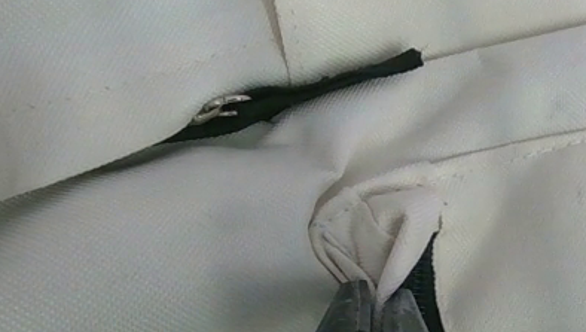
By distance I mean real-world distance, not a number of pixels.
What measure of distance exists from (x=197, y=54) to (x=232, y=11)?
1.4 cm

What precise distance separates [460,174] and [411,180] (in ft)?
0.055

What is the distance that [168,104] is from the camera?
0.163m

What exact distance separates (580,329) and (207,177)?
12.6 centimetres

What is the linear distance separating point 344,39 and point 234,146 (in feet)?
0.135

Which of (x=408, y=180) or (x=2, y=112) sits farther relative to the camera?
(x=408, y=180)

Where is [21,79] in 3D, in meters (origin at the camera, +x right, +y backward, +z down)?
(-0.057, -0.148, -0.018)

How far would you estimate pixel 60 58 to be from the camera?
151 mm

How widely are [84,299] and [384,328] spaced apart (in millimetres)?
74

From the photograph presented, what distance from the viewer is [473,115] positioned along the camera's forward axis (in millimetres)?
183

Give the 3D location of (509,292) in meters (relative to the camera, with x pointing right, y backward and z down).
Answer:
(0.066, -0.188, 0.039)

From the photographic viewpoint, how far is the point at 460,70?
18.4 cm

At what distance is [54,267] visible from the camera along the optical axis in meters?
0.150

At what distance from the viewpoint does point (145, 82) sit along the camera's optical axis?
160 mm

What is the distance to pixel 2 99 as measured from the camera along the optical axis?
14.6 centimetres

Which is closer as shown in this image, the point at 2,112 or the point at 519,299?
the point at 2,112

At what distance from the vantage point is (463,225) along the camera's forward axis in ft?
0.603

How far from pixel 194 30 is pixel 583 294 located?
0.455ft

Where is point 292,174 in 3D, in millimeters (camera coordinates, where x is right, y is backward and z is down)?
(0, -167, 3)

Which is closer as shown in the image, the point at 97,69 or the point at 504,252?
the point at 97,69

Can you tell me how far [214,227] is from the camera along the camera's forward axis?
6.26 inches
